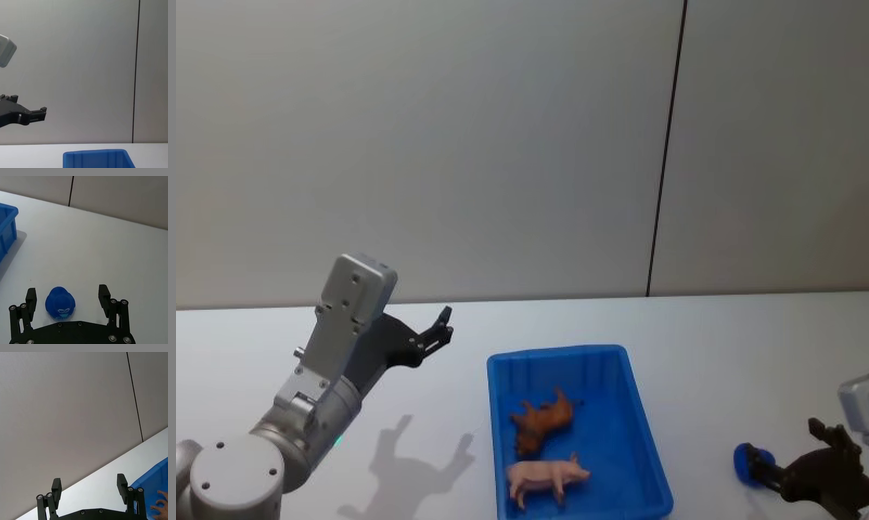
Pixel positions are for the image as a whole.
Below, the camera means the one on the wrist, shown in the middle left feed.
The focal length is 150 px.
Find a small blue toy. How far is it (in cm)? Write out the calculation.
Position in the image: (60, 303)
Edge pixels: (49, 294), (71, 314)
Size in the image = √((71 - 49)² + (314 - 294)²) = 30 px
True size ≈ 4.7 cm
Distance = focal length × true size / size in the image = 150 × 4.7 / 30 = 23.5 cm
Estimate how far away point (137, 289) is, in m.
0.286
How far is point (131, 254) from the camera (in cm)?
35.0
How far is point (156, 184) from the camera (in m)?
0.369
